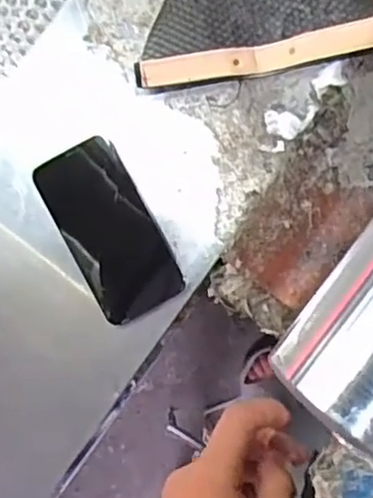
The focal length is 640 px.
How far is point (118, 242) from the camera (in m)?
0.552
